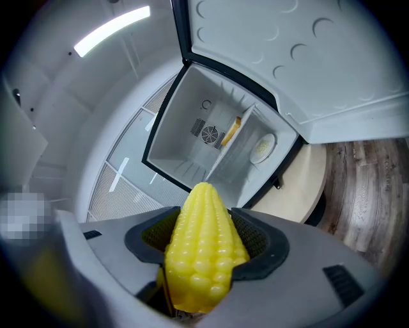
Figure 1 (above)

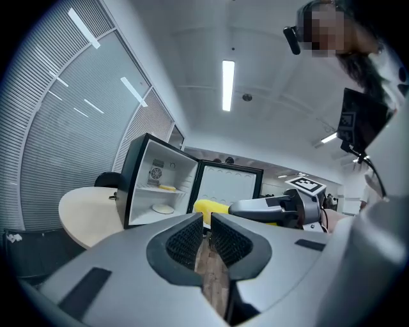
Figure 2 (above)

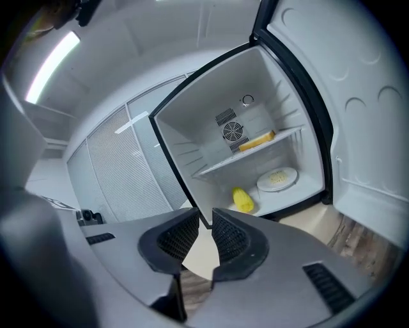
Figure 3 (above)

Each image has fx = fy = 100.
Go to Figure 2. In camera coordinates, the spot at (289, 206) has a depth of 11.0 cm.
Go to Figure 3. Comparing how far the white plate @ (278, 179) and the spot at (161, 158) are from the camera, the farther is the spot at (161, 158).
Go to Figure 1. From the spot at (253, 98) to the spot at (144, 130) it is 164.2 cm.
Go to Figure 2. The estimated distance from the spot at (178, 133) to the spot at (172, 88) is 136.3 cm.
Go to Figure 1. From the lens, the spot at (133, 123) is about 136.6 cm away.
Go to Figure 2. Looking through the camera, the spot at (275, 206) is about 11.1 cm away.
